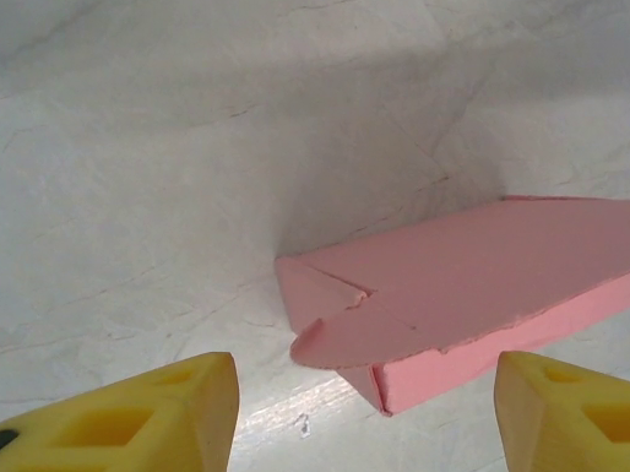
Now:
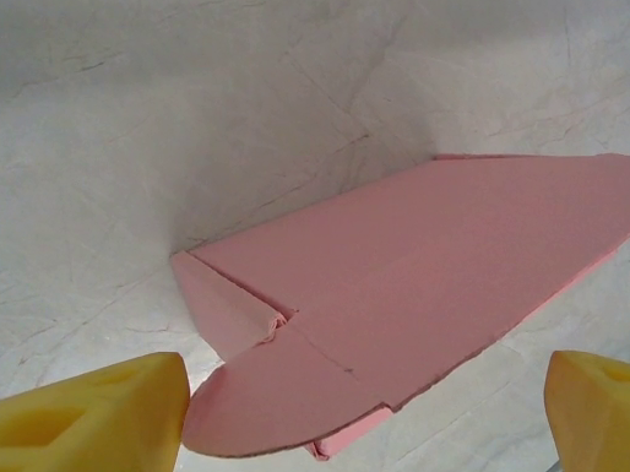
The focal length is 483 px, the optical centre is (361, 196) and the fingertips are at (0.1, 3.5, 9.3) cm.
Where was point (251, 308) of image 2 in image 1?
[342, 289]
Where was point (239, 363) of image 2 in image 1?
[332, 318]
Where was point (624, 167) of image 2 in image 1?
out of view
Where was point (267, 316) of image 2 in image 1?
[354, 293]
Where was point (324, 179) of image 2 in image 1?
[407, 212]
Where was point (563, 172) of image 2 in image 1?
[614, 215]
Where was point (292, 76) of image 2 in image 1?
[386, 126]
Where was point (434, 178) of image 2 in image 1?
[500, 212]
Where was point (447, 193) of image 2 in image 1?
[512, 227]
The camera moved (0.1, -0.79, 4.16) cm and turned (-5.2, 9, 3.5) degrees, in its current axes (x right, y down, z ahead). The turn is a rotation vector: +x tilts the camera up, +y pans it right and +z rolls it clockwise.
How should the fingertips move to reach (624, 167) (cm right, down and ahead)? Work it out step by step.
Same point in image 1: out of view, so can't triangulate
Depth by eye ≈ 16.8 cm
Right of the camera = (x - centre x) · depth / focal length = (624 - 361) · 16.8 / 483 = 9.1 cm
Down from the camera = (y - centre y) · depth / focal length = (167 - 196) · 16.8 / 483 = -1.0 cm
From the fingertips = (right, down, depth) - fingertips = (9.1, -1.0, 16.8) - (0.1, 3.5, 9.3) = (9.0, -4.5, 7.5) cm
Would the fingertips close on that exact spot? no
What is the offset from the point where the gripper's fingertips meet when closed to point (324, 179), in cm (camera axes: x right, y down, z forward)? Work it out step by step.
Same point in image 1: (407, 212)
Lens distortion: small, but there's too little parallax to triangulate reliably
Depth by eye ≈ 23.7 cm
Right of the camera = (x - centre x) · depth / focal length = (324 - 361) · 23.7 / 483 = -1.8 cm
Down from the camera = (y - centre y) · depth / focal length = (179 - 196) · 23.7 / 483 = -0.8 cm
From the fingertips = (right, down, depth) - fingertips = (-1.8, -0.8, 23.7) - (0.1, 3.5, 9.3) = (-1.9, -4.3, 14.4) cm
Would the fingertips close on that exact spot? no
